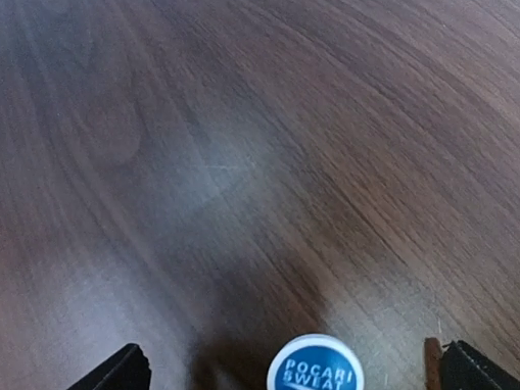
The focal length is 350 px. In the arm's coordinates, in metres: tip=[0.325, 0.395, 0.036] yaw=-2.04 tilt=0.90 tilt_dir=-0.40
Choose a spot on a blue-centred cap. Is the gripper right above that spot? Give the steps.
Blue-centred cap: pixel (316, 376)
Spot straight below the gripper: (297, 369)
Gap right in the image ≈ 0.006 m
Gap up in the image ≈ -0.003 m
Image right, in the arm's axes = (cos(yaw), sin(yaw)) = (cos(-2.04), sin(-2.04)) = (-0.452, -0.892)
Image up, in the arm's axes = (-sin(yaw), cos(yaw)) = (0.892, -0.452)
Move = gap right · image right + gap up · image up = 0.006 · (-0.452, -0.892) + (-0.003) · (0.892, -0.452) = (-0.005, -0.004) m
Target = tip + move = (0.325, 0.395) + (-0.005, -0.004) = (0.320, 0.391) m
Length of the move = √((-0.005)² + (-0.004)²) = 0.006 m
Lined up (within 0.02 m)? 0.006 < 0.02, so yes
